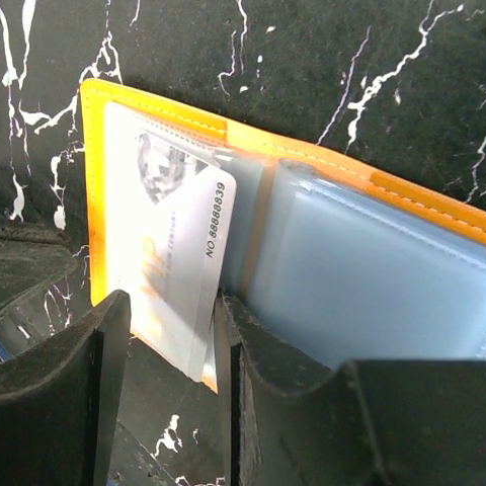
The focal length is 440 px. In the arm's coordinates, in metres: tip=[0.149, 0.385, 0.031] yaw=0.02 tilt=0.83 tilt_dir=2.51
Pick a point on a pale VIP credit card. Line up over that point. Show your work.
Pale VIP credit card: pixel (168, 187)
Spot straight below the gripper: (179, 293)
Gap right in the image ≈ -0.002 m
Gap up in the image ≈ 0.038 m
Image right, in the arm's axes = (cos(yaw), sin(yaw)) = (cos(0.02), sin(0.02)) = (1.000, 0.020)
Image up, in the arm's axes = (-sin(yaw), cos(yaw)) = (-0.020, 1.000)
Move = gap right × image right + gap up × image up = -0.002 × (1.000, 0.020) + 0.038 × (-0.020, 1.000) = (-0.003, 0.038) m
New position = tip + move = (0.149, 0.385) + (-0.003, 0.038) = (0.146, 0.423) m
Length of the move = √((-0.003)² + 0.038²) = 0.038 m
Lined up before moving (within 0.02 m)? 0.038 ≥ 0.02, so no
